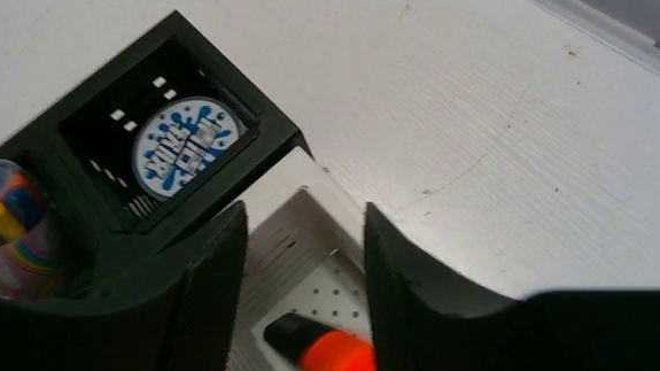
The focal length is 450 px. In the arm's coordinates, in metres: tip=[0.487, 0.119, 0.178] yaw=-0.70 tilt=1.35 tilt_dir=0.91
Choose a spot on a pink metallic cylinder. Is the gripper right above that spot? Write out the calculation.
Pink metallic cylinder: pixel (2, 224)
Spot straight below the gripper: (345, 290)
Offset right in the picture ≈ -0.132 m
Offset up in the picture ≈ 0.008 m
Picture right, in the arm's axes = (cos(yaw), sin(yaw)) = (cos(-0.70), sin(-0.70)) = (0.765, -0.644)
Picture up, in the arm's axes = (-sin(yaw), cos(yaw)) = (0.644, 0.765)
Move = offset right × picture right + offset up × picture up = -0.132 × (0.765, -0.644) + 0.008 × (0.644, 0.765) = (-0.096, 0.091) m
Goal = tip + move = (0.487, 0.119) + (-0.096, 0.091) = (0.391, 0.210) m
Length of the move = √((-0.096)² + 0.091²) = 0.132 m
Lined up (within 0.02 m)? 0.132 ≥ 0.02, so no
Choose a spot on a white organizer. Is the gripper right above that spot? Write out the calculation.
White organizer: pixel (299, 260)
Spot straight below the gripper: (345, 290)
Offset right in the picture ≈ -0.022 m
Offset up in the picture ≈ 0.010 m
Picture right, in the arm's axes = (cos(yaw), sin(yaw)) = (cos(-0.70), sin(-0.70)) = (0.765, -0.644)
Picture up, in the arm's axes = (-sin(yaw), cos(yaw)) = (0.644, 0.765)
Move = offset right × picture right + offset up × picture up = -0.022 × (0.765, -0.644) + 0.010 × (0.644, 0.765) = (-0.010, 0.022) m
Goal = tip + move = (0.487, 0.119) + (-0.010, 0.022) = (0.477, 0.141) m
Length of the move = √((-0.010)² + 0.022²) = 0.024 m
Lined up (within 0.02 m)? 0.024 ≥ 0.02, so no
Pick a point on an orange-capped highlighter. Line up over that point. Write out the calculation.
Orange-capped highlighter: pixel (327, 353)
Spot straight below the gripper: (345, 290)
Offset right in the picture ≈ 0.001 m
Offset up in the picture ≈ -0.040 m
Picture right, in the arm's axes = (cos(yaw), sin(yaw)) = (cos(-0.70), sin(-0.70)) = (0.765, -0.644)
Picture up, in the arm's axes = (-sin(yaw), cos(yaw)) = (0.644, 0.765)
Move = offset right × picture right + offset up × picture up = 0.001 × (0.765, -0.644) + (-0.040) × (0.644, 0.765) = (-0.025, -0.031) m
Goal = tip + move = (0.487, 0.119) + (-0.025, -0.031) = (0.462, 0.088) m
Length of the move = √((-0.025)² + (-0.031)²) = 0.040 m
Lined up already (within 0.02 m)? 0.040 ≥ 0.02, so no
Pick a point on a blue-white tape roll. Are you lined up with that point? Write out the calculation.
Blue-white tape roll: pixel (188, 147)
Spot straight below the gripper: (345, 290)
Offset right in the picture ≈ -0.078 m
Offset up in the picture ≈ 0.065 m
Picture right, in the arm's axes = (cos(yaw), sin(yaw)) = (cos(-0.70), sin(-0.70)) = (0.765, -0.644)
Picture up, in the arm's axes = (-sin(yaw), cos(yaw)) = (0.644, 0.765)
Move = offset right × picture right + offset up × picture up = -0.078 × (0.765, -0.644) + 0.065 × (0.644, 0.765) = (-0.018, 0.100) m
Goal = tip + move = (0.487, 0.119) + (-0.018, 0.100) = (0.469, 0.219) m
Length of the move = √((-0.018)² + 0.100²) = 0.102 m
Lined up (within 0.02 m)? 0.102 ≥ 0.02, so no
